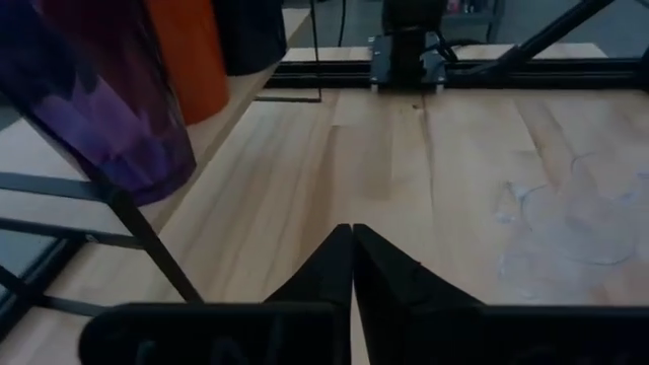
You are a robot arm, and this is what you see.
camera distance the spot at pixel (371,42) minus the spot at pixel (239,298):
368 millimeters
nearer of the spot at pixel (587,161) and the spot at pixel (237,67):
the spot at pixel (237,67)
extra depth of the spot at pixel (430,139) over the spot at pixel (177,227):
83 millimeters
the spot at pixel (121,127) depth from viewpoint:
170 millimeters
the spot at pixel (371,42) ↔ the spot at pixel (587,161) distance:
445 millimeters
